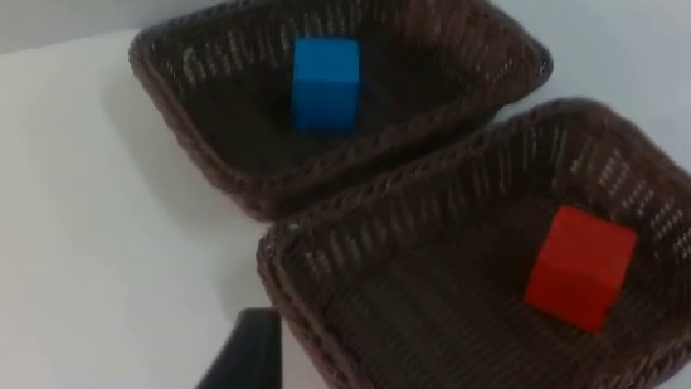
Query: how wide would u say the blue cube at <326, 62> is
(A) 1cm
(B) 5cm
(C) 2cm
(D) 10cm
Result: B
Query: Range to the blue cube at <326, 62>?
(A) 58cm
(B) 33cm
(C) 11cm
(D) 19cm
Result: A
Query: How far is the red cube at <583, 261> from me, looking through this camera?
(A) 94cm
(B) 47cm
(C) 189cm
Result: B
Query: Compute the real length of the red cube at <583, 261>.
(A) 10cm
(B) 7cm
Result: B
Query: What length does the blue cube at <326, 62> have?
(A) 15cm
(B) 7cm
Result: B
